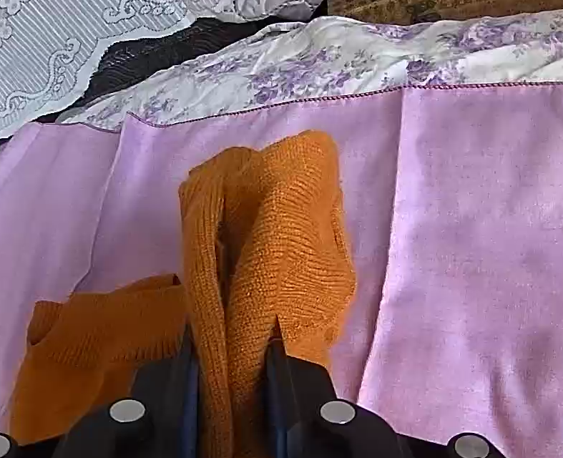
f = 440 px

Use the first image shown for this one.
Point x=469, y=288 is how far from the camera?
203 mm.

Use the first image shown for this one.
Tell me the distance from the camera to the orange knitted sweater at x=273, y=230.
121 mm.

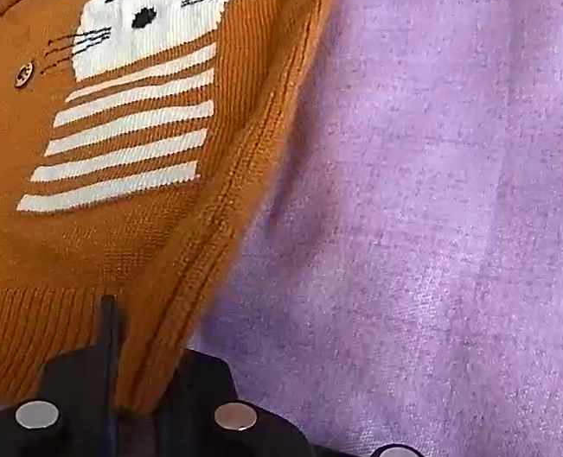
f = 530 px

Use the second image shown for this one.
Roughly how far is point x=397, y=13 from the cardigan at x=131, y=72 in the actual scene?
92 mm.

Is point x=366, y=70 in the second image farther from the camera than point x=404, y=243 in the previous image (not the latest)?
No.

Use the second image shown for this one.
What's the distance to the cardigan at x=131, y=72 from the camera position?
171 mm.

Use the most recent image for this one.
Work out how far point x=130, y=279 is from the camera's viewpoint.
127 mm.

